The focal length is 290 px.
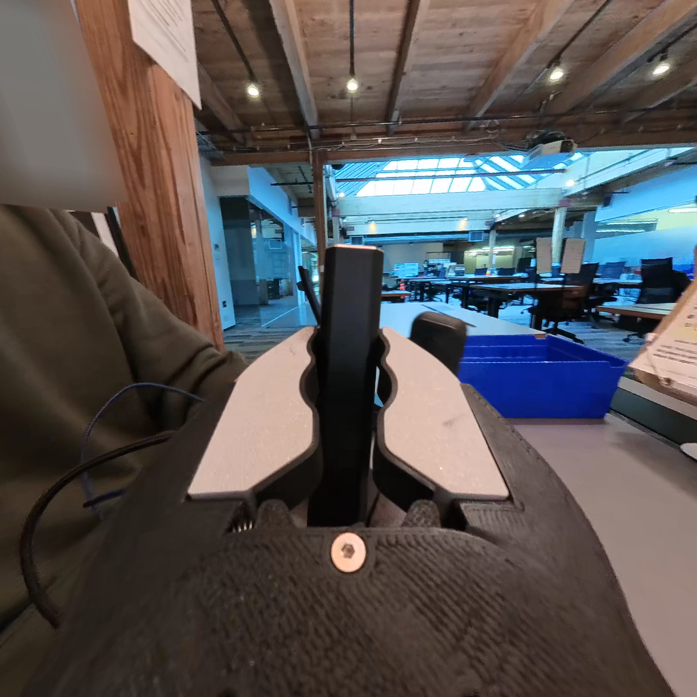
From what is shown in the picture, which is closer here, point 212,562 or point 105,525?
point 212,562

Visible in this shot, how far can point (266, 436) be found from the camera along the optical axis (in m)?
0.075

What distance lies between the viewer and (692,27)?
3145 millimetres

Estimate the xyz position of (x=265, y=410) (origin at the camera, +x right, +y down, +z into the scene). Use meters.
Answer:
(-0.023, 0.018, 0.083)

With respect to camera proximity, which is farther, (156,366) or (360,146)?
(360,146)

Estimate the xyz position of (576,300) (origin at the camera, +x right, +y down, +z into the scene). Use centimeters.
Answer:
(263.6, -55.2, 338.4)

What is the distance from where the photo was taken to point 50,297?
10.33 inches

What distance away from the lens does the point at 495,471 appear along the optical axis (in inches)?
2.65

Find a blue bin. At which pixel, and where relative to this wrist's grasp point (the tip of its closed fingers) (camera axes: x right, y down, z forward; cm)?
[535,377], offset (29.7, 5.4, 32.0)

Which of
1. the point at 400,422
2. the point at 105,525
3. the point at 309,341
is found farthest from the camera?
the point at 105,525

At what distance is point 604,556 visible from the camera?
2.09 inches

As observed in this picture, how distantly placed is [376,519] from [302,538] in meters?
0.088

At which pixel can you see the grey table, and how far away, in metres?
[622,490], 0.327 metres

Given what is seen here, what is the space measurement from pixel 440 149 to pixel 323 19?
2.674 meters

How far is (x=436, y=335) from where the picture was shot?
0.234 m

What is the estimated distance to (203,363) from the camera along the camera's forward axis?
1.270 ft

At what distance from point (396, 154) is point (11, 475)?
591.5cm

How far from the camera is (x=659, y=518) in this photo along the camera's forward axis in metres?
0.290

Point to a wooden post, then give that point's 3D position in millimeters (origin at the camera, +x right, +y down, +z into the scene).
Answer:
(158,188), at (-513, -431, 789)

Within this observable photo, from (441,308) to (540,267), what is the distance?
5.633ft
